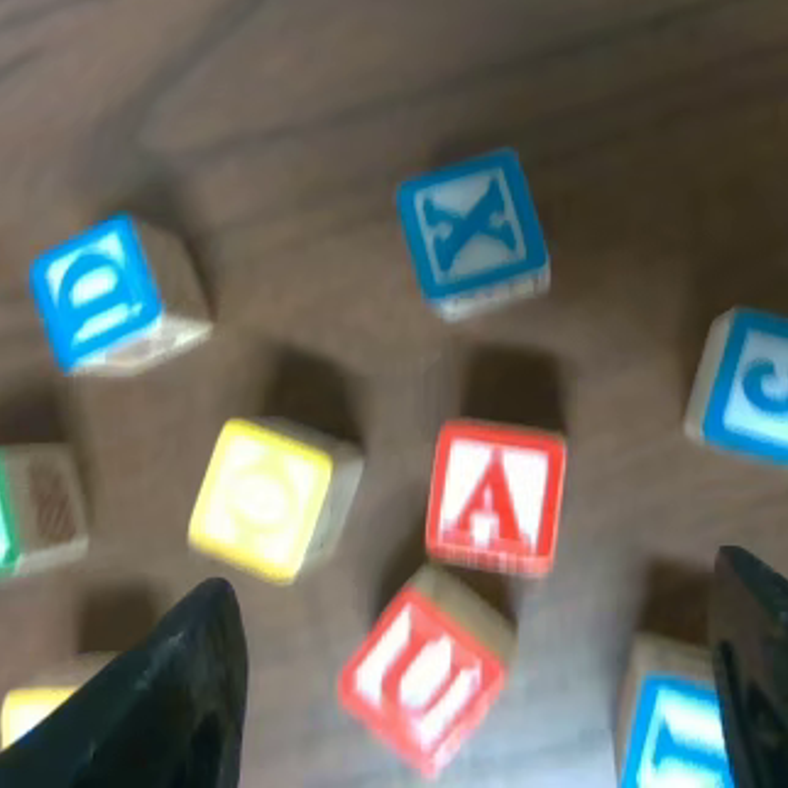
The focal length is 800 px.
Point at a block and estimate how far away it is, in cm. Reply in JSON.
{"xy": [498, 495], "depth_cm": 18.1}
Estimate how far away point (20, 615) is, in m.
0.230
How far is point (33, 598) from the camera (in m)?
0.230
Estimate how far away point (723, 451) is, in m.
0.203
